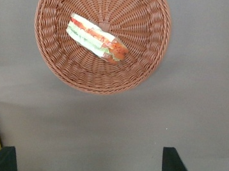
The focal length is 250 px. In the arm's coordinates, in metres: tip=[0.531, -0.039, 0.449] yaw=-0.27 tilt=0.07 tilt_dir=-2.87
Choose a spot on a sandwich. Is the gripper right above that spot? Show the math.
Sandwich: pixel (95, 37)
Where the gripper would land: (114, 56)
Offset right in the image ≈ -0.034 m
Offset up in the image ≈ 0.051 m
Image right, in the arm's axes = (cos(yaw), sin(yaw)) = (cos(-0.27), sin(-0.27)) = (0.964, -0.267)
Image up, in the arm's axes = (-sin(yaw), cos(yaw)) = (0.267, 0.964)
Move = offset right × image right + offset up × image up = -0.034 × (0.964, -0.267) + 0.051 × (0.267, 0.964) = (-0.019, 0.058) m
Target = tip + move = (0.531, -0.039) + (-0.019, 0.058) = (0.512, 0.019) m
Distance to move = √((-0.019)² + 0.058²) = 0.061 m
Lined up (within 0.02 m)? 0.061 ≥ 0.02, so no
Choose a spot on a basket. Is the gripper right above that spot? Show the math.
Basket: pixel (63, 62)
Where the gripper would land: (114, 56)
Offset right in the image ≈ -0.119 m
Offset up in the image ≈ -0.010 m
Image right, in the arm's axes = (cos(yaw), sin(yaw)) = (cos(-0.27), sin(-0.27)) = (0.964, -0.267)
Image up, in the arm's axes = (-sin(yaw), cos(yaw)) = (0.267, 0.964)
Move = offset right × image right + offset up × image up = -0.119 × (0.964, -0.267) + (-0.010) × (0.267, 0.964) = (-0.117, 0.022) m
Target = tip + move = (0.531, -0.039) + (-0.117, 0.022) = (0.414, -0.017) m
Distance to move = √((-0.117)² + 0.022²) = 0.119 m
Lined up (within 0.02 m)? 0.119 ≥ 0.02, so no
